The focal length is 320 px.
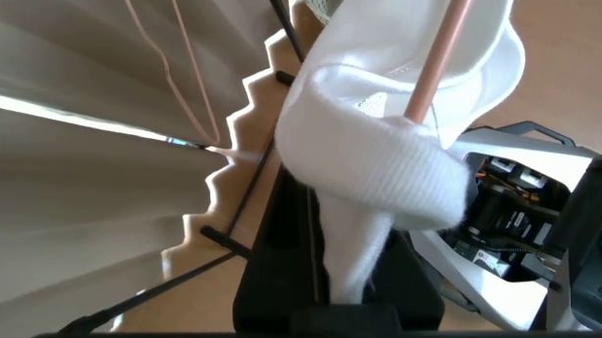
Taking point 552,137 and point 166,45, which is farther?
point 552,137

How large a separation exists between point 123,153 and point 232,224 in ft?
2.06

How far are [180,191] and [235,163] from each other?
30.3cm

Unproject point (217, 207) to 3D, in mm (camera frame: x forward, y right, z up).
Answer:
(1359, -363, -166)

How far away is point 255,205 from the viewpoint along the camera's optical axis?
1.32 meters

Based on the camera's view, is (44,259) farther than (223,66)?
No

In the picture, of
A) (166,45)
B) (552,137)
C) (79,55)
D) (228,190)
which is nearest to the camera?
(79,55)

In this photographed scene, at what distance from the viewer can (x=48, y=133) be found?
0.58m

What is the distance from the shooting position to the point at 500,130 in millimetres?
977

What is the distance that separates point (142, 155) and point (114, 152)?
97 mm

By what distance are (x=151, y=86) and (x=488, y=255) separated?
112.2 centimetres

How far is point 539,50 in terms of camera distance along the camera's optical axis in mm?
1162

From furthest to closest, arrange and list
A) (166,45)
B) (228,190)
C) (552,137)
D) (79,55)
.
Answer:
(228,190) > (552,137) > (166,45) > (79,55)

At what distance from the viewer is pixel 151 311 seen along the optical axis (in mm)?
1356

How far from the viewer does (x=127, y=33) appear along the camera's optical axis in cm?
63.5

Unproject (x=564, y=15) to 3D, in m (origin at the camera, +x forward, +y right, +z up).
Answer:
(1.155, 0.956, 0.560)

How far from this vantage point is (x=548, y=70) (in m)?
1.15

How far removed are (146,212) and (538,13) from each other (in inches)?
61.03

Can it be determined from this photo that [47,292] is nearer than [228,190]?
Yes

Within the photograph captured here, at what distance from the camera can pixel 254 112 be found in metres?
1.35

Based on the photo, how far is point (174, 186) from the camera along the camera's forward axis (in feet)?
3.48

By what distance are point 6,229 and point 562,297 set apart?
35.14 inches

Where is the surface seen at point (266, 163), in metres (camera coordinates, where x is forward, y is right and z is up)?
(1.315, -0.142, 0.022)
